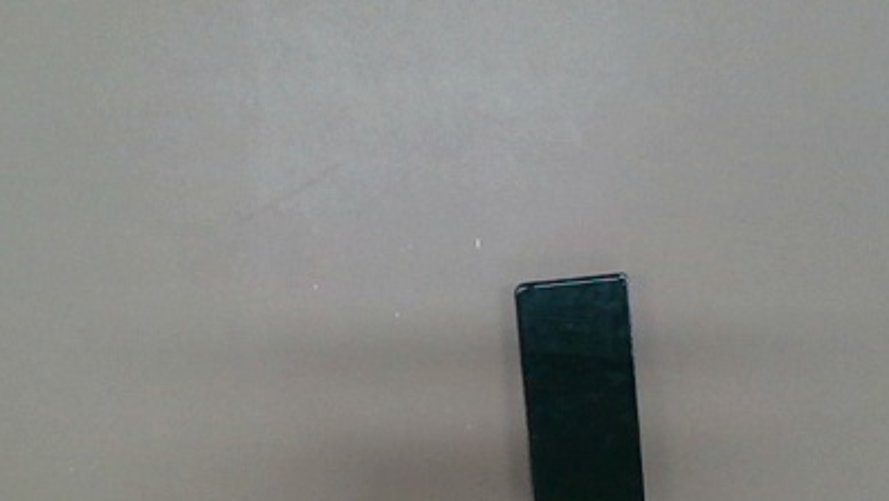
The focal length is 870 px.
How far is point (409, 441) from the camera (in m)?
0.574
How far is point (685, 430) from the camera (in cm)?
56.8
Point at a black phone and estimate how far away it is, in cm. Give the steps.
Position in the image: (575, 329)
Edge pixels: (526, 402), (634, 393)
Span in pixels = √((634 - 526)² + (402 - 393)²) = 108 px
True span ≈ 6.9 cm
Distance from the camera = focal length · true span / span in pixels = 870 · 6.9 / 108 = 55.6 cm
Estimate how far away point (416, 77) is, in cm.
54.3
